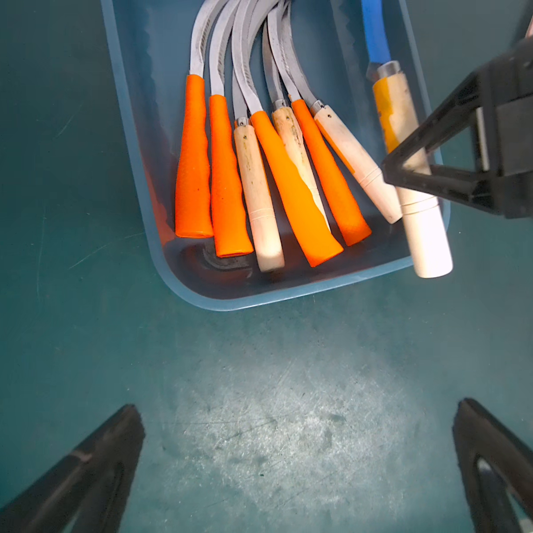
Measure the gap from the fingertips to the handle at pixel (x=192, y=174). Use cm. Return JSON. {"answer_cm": 22.7}
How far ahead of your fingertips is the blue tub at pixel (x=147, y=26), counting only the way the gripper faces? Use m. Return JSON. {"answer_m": 0.287}
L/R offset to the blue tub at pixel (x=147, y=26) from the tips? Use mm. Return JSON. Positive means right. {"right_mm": -135}
